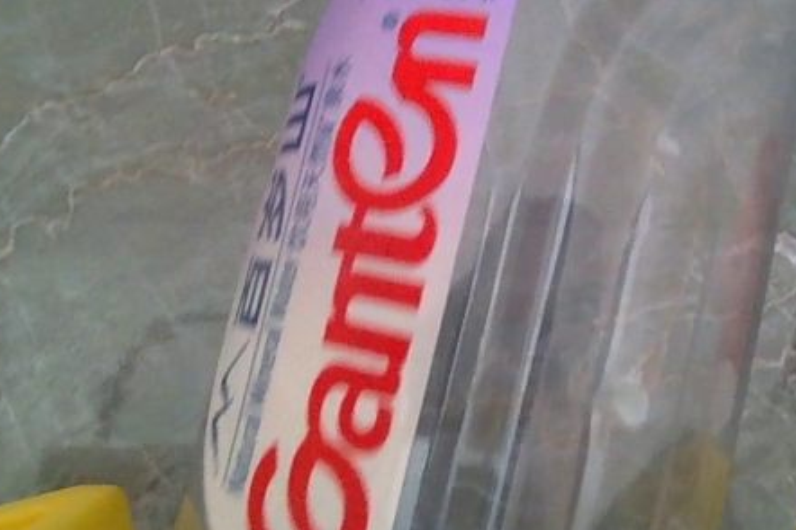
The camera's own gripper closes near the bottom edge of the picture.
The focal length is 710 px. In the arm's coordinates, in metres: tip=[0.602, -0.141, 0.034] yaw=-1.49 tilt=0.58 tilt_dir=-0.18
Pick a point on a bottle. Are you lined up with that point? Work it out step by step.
Bottle: at (485, 363)
Spot straight below the gripper: (463, 520)
Error right in the picture ≈ -0.004 m
Error up in the picture ≈ 0.022 m
Picture right, in the arm's axes = (cos(yaw), sin(yaw)) = (cos(-1.49), sin(-1.49)) = (0.081, -0.997)
Picture up, in the arm's axes = (-sin(yaw), cos(yaw)) = (0.997, 0.081)
Move = error right × picture right + error up × picture up = -0.004 × (0.081, -0.997) + 0.022 × (0.997, 0.081) = (0.022, 0.006) m
Target = tip + move = (0.602, -0.141) + (0.022, 0.006) = (0.624, -0.135) m
Length of the move = √(0.022² + 0.006²) = 0.023 m
Lined up (within 0.02 m)? 0.023 ≥ 0.02, so no
